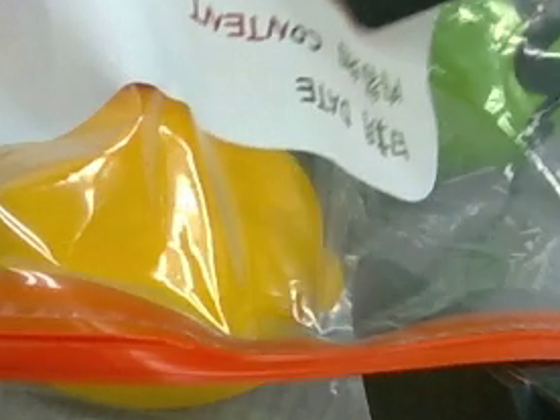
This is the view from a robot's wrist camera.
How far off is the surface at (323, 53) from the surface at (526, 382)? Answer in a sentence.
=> Measured point to point, the surface at (526, 382) and the surface at (323, 53) are 0.057 m apart.
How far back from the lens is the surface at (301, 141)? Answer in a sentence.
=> The z-distance from the camera to the surface at (301, 141) is 0.113 m.
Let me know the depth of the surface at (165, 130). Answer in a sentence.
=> By my estimate, the surface at (165, 130) is 0.104 m from the camera.
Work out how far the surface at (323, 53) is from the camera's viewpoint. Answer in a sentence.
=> The depth of the surface at (323, 53) is 0.124 m.
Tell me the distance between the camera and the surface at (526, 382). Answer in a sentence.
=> The camera is separated from the surface at (526, 382) by 0.093 m.
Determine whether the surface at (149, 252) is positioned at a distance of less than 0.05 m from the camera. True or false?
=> false
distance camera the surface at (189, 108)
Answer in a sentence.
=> Looking through the camera, the surface at (189, 108) is about 0.107 m away.
